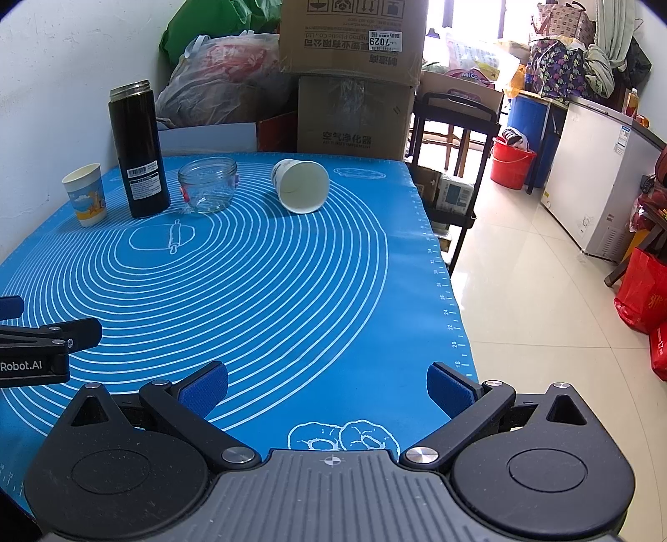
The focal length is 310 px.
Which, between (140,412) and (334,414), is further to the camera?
(334,414)

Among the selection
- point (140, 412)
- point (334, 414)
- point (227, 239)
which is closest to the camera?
point (140, 412)

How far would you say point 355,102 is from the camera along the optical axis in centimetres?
56.4

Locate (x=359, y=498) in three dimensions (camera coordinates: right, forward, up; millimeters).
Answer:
(4, 46, -36)

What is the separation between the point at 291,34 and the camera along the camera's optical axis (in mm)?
416

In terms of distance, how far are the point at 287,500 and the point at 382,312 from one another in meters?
0.230

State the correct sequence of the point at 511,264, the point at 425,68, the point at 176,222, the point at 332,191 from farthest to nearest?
the point at 511,264 → the point at 425,68 → the point at 332,191 → the point at 176,222

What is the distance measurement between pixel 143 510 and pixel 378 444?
166 mm

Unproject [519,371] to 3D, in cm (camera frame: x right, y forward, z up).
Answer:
(54.0, 77.0, -22.8)

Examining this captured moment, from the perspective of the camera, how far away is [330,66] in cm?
45.4

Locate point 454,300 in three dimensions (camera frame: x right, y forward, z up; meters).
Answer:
(0.117, 0.286, -0.007)

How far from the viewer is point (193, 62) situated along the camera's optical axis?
1.826 ft

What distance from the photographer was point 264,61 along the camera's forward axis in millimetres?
558

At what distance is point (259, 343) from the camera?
0.775 feet

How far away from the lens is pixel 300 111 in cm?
60.1

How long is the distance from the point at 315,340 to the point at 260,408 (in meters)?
0.071

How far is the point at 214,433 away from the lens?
0.064 metres

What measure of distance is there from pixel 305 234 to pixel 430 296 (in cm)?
16.1

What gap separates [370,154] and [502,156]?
1.721 m

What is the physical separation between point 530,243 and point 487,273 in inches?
18.90

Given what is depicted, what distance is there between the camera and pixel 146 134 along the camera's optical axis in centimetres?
31.8

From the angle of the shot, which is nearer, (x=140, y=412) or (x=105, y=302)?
(x=140, y=412)
